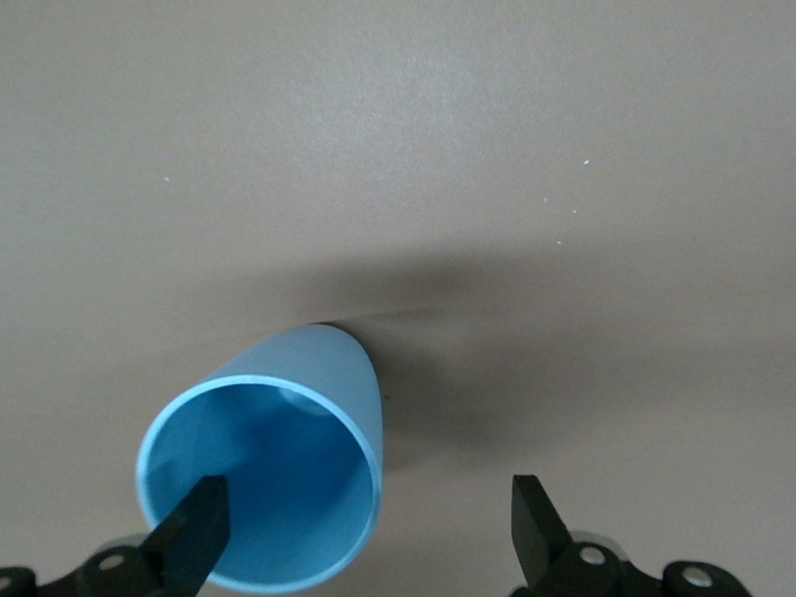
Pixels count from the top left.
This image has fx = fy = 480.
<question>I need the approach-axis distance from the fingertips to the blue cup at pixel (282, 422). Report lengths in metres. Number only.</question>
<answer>0.077</answer>
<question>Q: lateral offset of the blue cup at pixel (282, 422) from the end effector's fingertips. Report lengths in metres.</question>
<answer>0.049 to the left</answer>
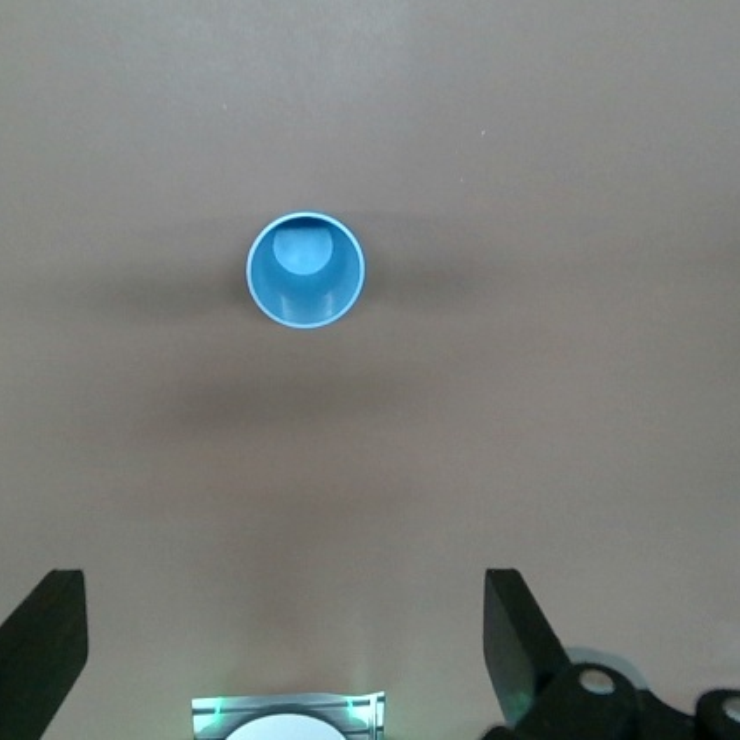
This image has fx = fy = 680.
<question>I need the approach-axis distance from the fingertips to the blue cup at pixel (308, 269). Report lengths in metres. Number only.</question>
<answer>0.390</answer>
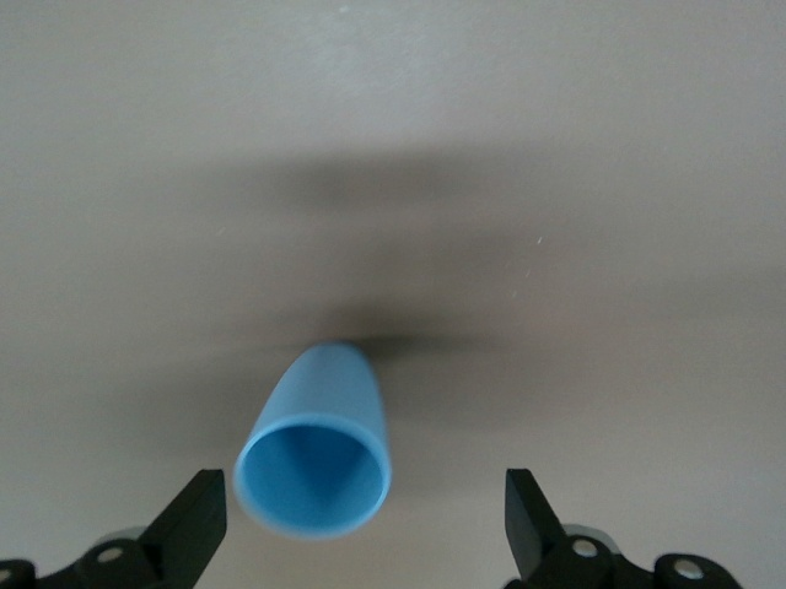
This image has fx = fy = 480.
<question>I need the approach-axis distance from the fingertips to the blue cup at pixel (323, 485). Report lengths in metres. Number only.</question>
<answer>0.116</answer>
